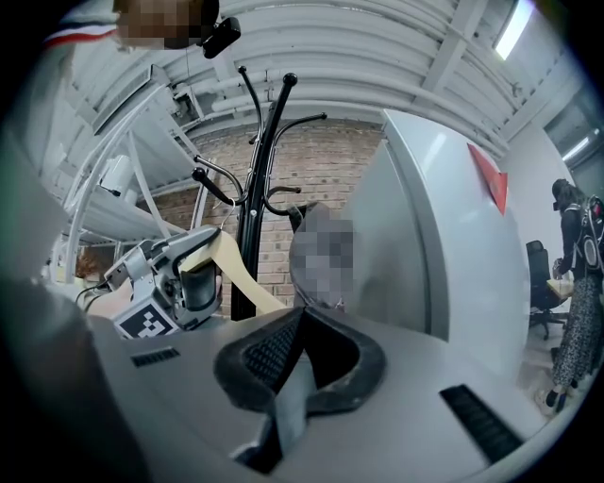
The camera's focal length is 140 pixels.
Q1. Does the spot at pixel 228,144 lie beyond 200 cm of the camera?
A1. No.

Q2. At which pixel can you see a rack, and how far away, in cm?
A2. 250,245, 27.2 cm

